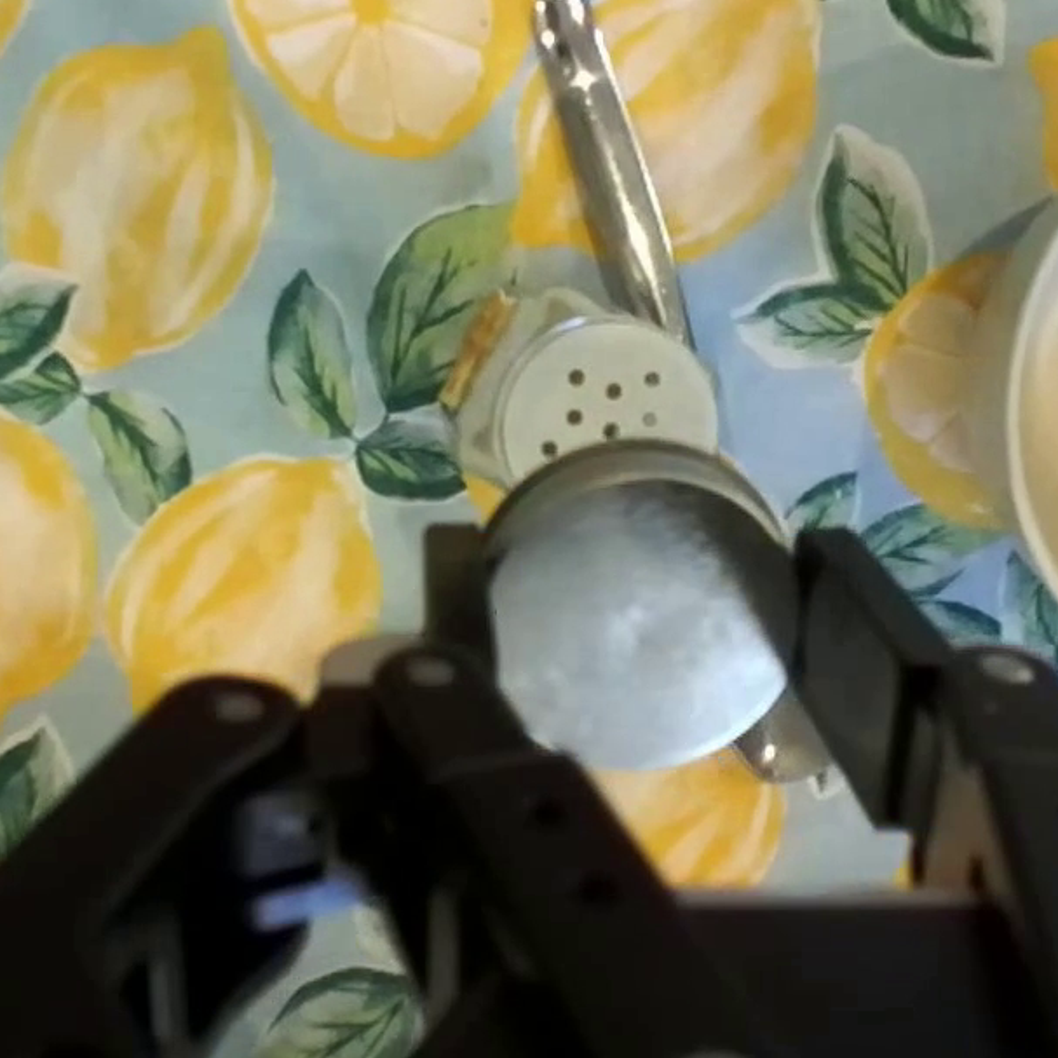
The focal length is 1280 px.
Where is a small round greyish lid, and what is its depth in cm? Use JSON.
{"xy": [631, 535], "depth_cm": 17.0}
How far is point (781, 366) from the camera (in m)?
0.33
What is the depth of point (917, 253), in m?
0.33
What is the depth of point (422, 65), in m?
0.32
